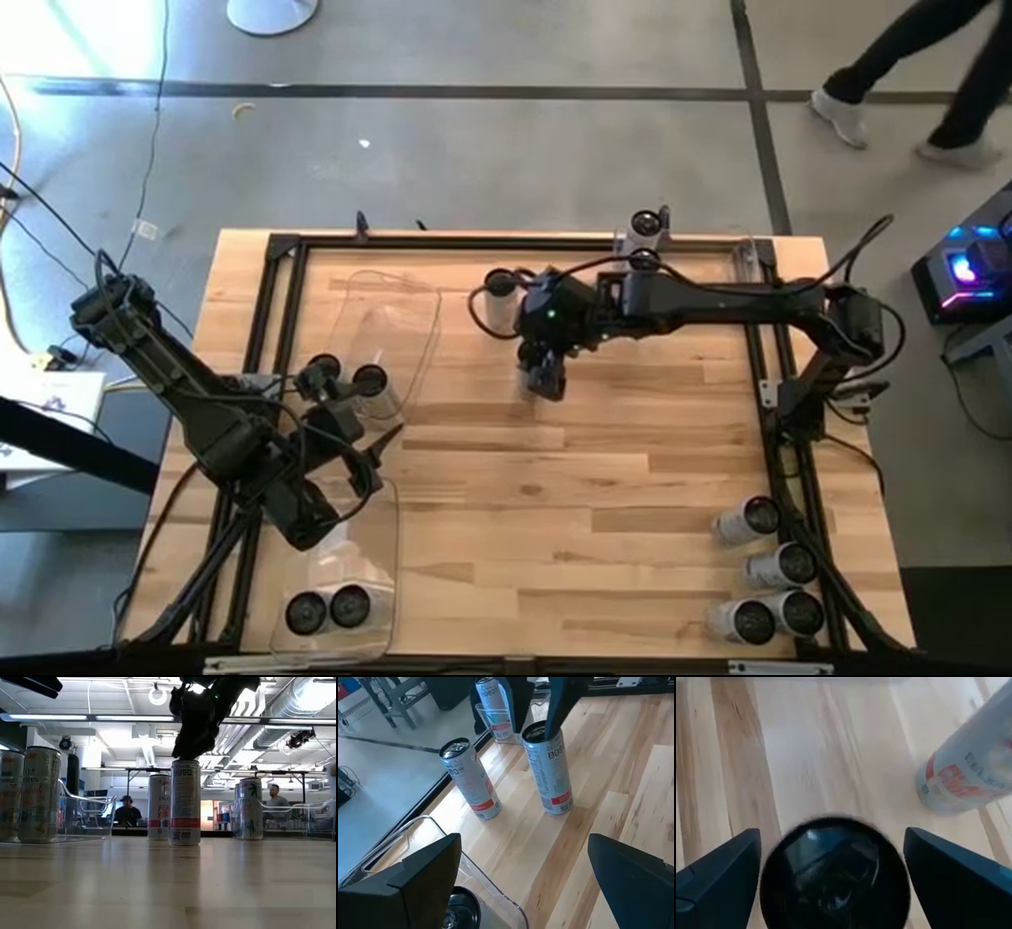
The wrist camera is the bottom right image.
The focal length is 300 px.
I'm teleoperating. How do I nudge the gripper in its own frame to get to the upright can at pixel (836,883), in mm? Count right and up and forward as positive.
(-1, -13, -9)
